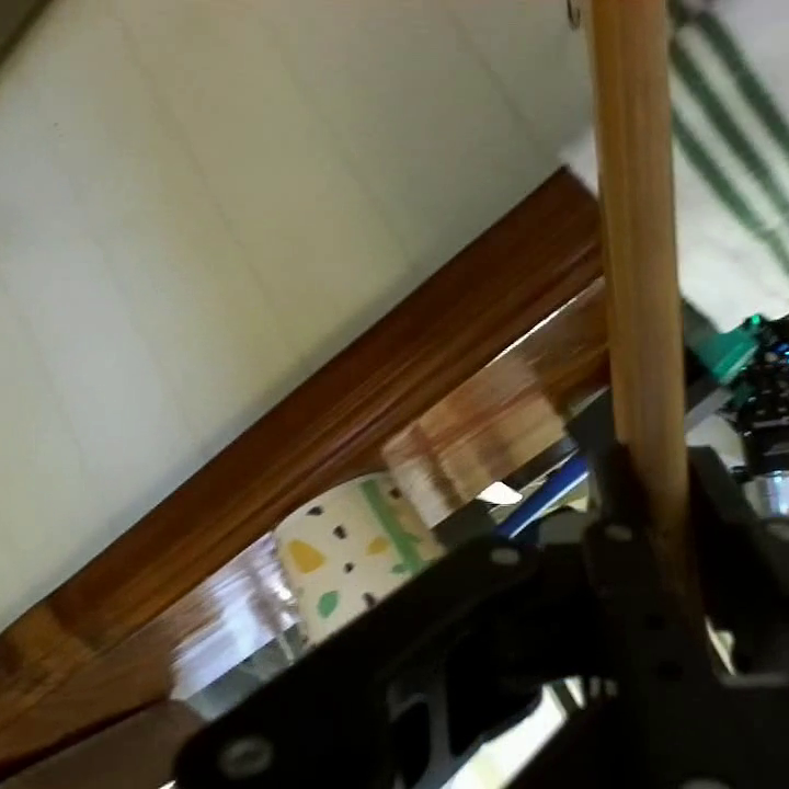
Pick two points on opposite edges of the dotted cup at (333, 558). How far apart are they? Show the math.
True size ≈ 6.1 cm
Endpoints: (290, 589), (410, 504)
Size in the image = √((410 - 290)² + (589 - 504)²) = 147 px
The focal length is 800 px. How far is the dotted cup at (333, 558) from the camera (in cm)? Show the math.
Depth = focal length · true size / size in the image = 800 · 6.1 / 147 = 33.2 cm
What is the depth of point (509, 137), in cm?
39.4
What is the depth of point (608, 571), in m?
0.116
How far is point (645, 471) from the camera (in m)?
0.150
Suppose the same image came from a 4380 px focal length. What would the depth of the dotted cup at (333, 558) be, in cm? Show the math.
Depth = focal length · true size / size in the image = 4380 · 6.1 / 147 = 181.8 cm
